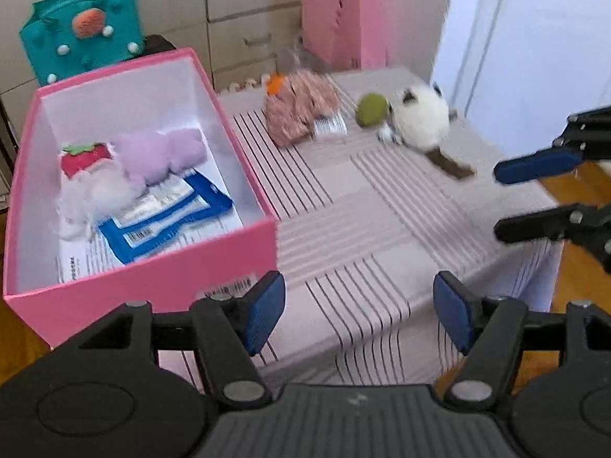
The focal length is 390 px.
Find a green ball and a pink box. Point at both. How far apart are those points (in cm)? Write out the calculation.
Green ball: at (373, 109), depth ≈ 51.2 cm
Pink box: at (152, 278), depth ≈ 22.3 cm
Gap in the image plane ≈ 22.7 cm
Depth gap = 51.2 − 22.3 = 28.9 cm
Total distance = √(gap in the image plane² + depth gap²) = √(22.7² + 28.9²) = 36.7 cm
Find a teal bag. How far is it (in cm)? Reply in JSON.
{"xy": [83, 33], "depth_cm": 67.5}
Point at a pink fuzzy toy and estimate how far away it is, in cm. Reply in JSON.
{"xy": [300, 107], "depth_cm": 46.5}
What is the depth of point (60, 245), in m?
0.313
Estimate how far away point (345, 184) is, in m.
0.442
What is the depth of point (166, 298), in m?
0.245
